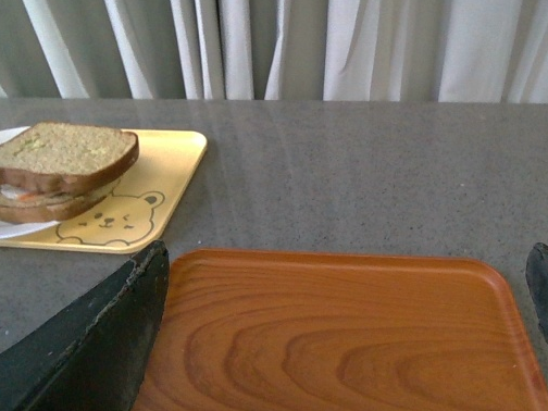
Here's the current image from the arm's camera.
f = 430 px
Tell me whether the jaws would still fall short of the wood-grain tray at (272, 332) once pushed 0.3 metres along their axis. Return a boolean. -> False
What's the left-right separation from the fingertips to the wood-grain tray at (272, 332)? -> Left by 4.1 centimetres.
